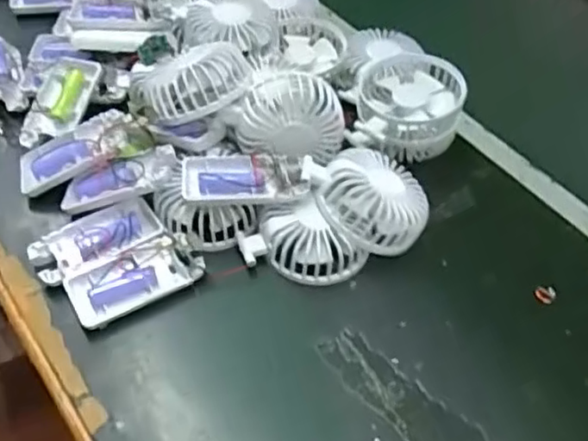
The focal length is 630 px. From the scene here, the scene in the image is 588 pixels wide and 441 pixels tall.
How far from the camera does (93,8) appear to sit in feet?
1.927

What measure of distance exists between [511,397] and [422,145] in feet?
0.707

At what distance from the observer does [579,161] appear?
1.343 m

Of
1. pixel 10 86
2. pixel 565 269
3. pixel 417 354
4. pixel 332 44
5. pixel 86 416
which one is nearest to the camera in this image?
pixel 86 416

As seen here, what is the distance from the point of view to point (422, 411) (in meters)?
0.418

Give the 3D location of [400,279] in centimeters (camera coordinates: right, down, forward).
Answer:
(8.1, 4.5, 47.7)

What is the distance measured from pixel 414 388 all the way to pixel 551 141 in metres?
1.062

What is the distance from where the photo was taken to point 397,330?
0.454m

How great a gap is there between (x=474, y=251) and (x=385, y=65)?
0.606 feet

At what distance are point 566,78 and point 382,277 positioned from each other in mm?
1002

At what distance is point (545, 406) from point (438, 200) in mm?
181

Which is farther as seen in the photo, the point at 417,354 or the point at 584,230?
the point at 584,230

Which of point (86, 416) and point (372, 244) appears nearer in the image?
point (86, 416)

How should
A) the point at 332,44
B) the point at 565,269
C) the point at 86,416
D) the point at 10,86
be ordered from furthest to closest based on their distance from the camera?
the point at 332,44 → the point at 10,86 → the point at 565,269 → the point at 86,416

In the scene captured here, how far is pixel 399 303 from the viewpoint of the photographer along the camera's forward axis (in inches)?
18.35

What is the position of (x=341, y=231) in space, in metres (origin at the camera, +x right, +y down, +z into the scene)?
(0.035, 0.008, 0.463)

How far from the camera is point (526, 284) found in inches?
19.14

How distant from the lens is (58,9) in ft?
2.083

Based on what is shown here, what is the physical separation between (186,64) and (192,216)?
4.68 inches

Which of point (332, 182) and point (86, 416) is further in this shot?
point (332, 182)

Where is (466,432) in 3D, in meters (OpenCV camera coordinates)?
(0.112, 0.138, 0.411)

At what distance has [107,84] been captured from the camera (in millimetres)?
580

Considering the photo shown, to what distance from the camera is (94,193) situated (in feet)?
1.619
